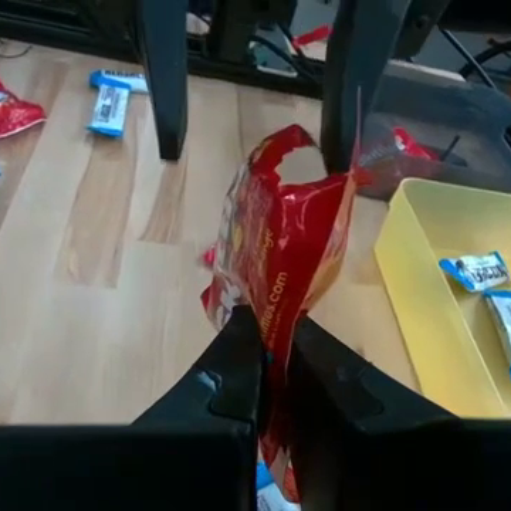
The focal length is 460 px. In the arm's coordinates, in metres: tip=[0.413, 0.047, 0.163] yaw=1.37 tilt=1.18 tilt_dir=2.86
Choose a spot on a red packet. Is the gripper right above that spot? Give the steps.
Red packet: pixel (270, 290)
Where the gripper would land: (276, 331)
Error right in the image ~ -0.007 m
Error up in the image ~ -0.006 m, ignoring height (the point only appears above the landing spot because of the viewpoint)
Image right, in the arm's axes = (cos(yaw), sin(yaw)) = (cos(1.37), sin(1.37)) = (0.199, 0.980)
Image up, in the arm's axes = (-sin(yaw), cos(yaw)) = (-0.980, 0.199)
Move = error right * image right + error up * image up = -0.007 * (0.199, 0.980) + (-0.006) * (-0.980, 0.199) = (0.004, -0.008) m
Goal = tip + move = (0.413, 0.047) + (0.004, -0.008) = (0.417, 0.039) m
Distance to move = sqrt(0.004**2 + (-0.008)**2) = 0.009 m
Lined up (within 0.02 m)? 0.009 < 0.02, so yes
